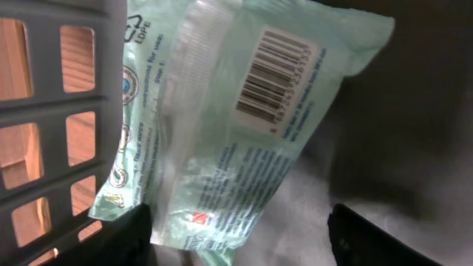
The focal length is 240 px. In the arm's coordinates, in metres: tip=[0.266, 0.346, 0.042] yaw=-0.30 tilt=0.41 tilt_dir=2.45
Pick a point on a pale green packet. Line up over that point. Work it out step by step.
Pale green packet: at (222, 133)
Spot straight below the gripper: (236, 218)
Error right in the image: about -0.001 m
Error up in the image: about 0.038 m
Image right, in the arm's axes = (cos(yaw), sin(yaw)) = (cos(-0.30), sin(-0.30)) = (0.955, -0.296)
Image up, in the arm's axes = (-sin(yaw), cos(yaw)) = (0.296, 0.955)
Move = error right * image right + error up * image up = -0.001 * (0.955, -0.296) + 0.038 * (0.296, 0.955) = (0.010, 0.037) m
Target = tip + move = (0.266, 0.346) + (0.010, 0.037) = (0.276, 0.383) m
Length of the move = sqrt(0.010^2 + 0.037^2) = 0.038 m
Lined up to begin with (within 0.02 m)? 0.038 >= 0.02, so no
